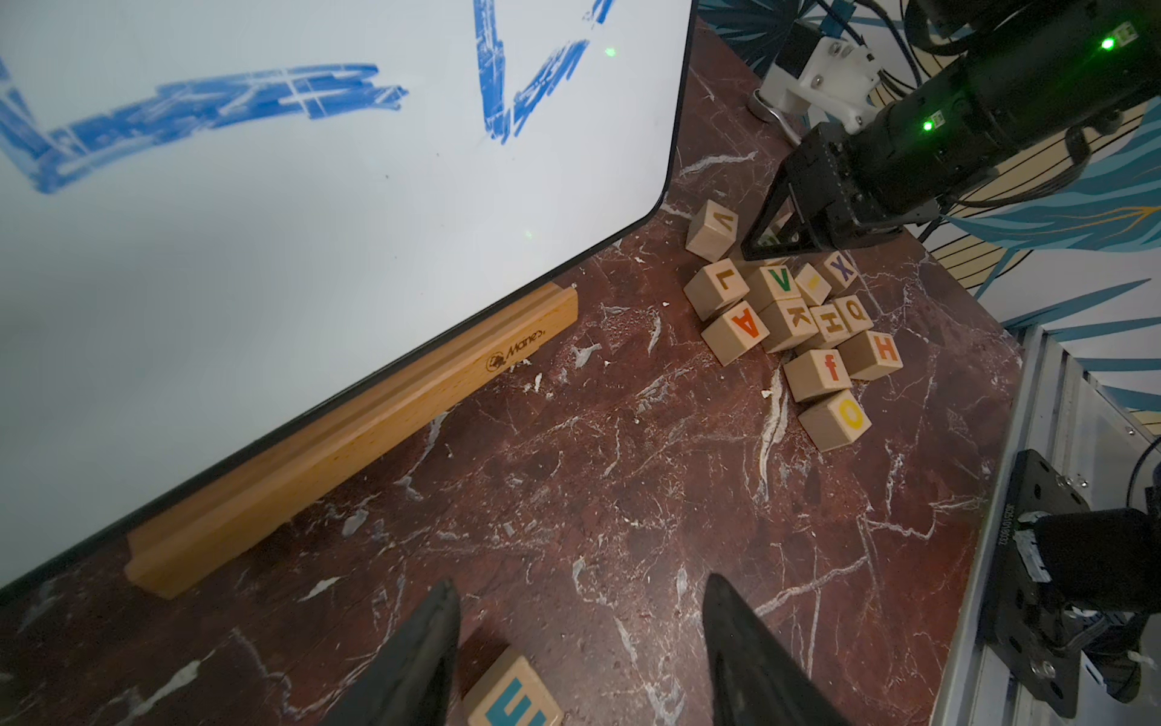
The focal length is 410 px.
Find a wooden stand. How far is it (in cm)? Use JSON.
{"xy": [239, 507], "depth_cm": 13.8}
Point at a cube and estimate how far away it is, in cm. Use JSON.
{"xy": [836, 421], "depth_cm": 29.0}
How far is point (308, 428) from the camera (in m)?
0.162
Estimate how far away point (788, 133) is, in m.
0.477
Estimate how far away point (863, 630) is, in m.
0.263
